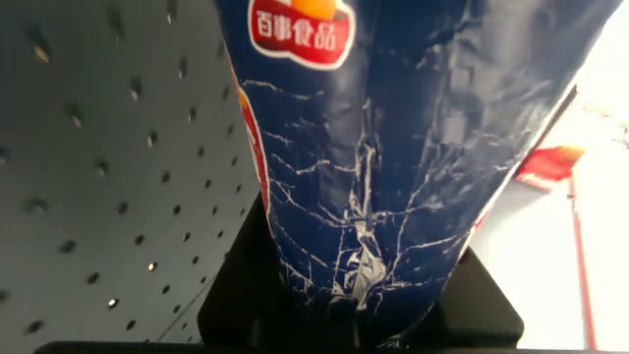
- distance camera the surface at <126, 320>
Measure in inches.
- Approx. 6.4 inches.
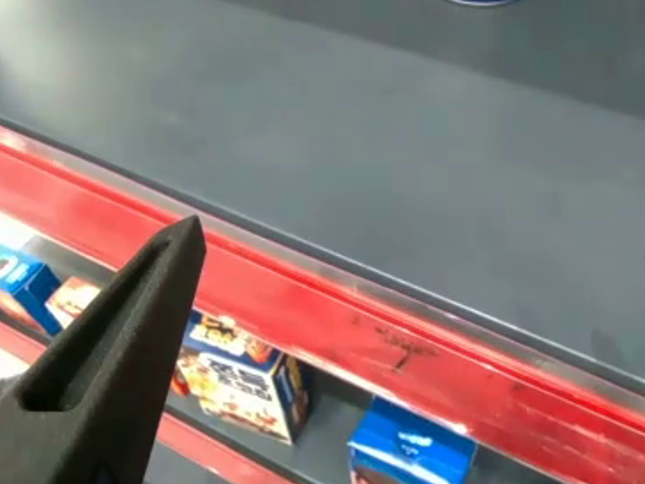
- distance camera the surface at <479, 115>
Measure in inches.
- Approx. 11.4 inches.
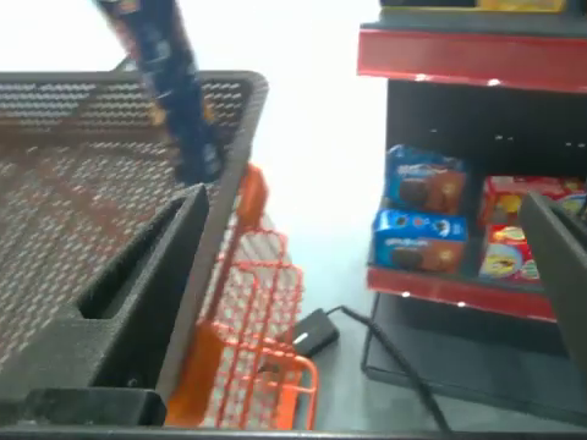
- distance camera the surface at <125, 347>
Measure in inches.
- Approx. 3.2 inches.
